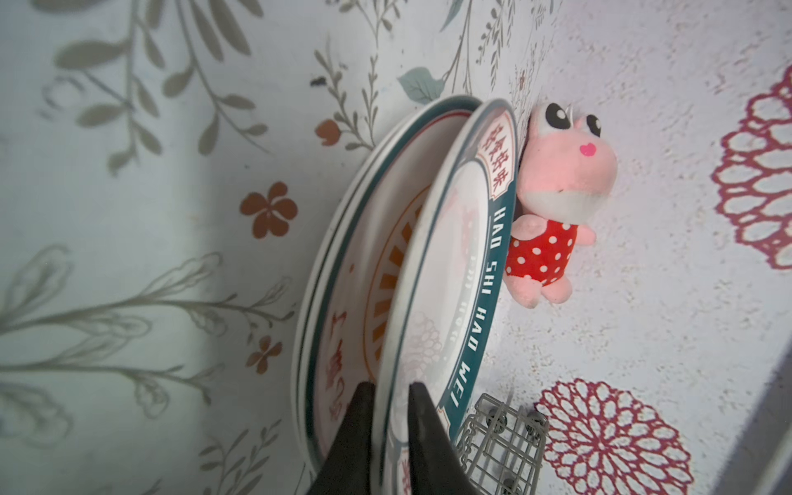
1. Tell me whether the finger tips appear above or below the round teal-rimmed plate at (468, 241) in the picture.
Below
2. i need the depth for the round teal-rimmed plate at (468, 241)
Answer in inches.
6.9 inches
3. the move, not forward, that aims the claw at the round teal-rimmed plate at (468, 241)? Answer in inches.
Right 2.0 inches / up 0.3 inches
